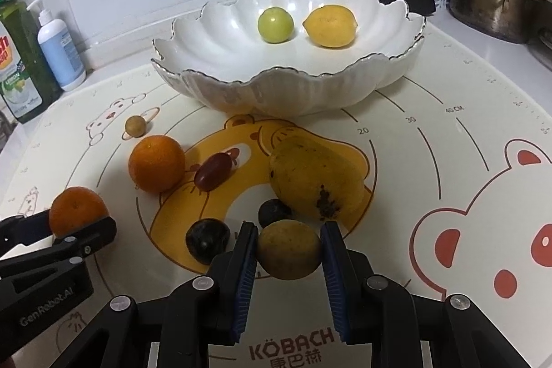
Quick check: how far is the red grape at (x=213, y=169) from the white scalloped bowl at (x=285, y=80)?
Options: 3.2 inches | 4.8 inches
3.2 inches
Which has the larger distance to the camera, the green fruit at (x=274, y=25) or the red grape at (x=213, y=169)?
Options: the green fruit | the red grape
the green fruit
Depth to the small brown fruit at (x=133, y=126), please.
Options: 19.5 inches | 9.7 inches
9.7 inches
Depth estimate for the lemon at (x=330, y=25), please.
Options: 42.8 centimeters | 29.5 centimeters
29.5 centimeters
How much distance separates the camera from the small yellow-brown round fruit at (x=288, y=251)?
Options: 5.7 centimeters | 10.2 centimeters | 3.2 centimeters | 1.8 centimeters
10.2 centimeters
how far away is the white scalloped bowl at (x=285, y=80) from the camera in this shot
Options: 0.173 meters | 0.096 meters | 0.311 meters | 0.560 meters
0.173 meters
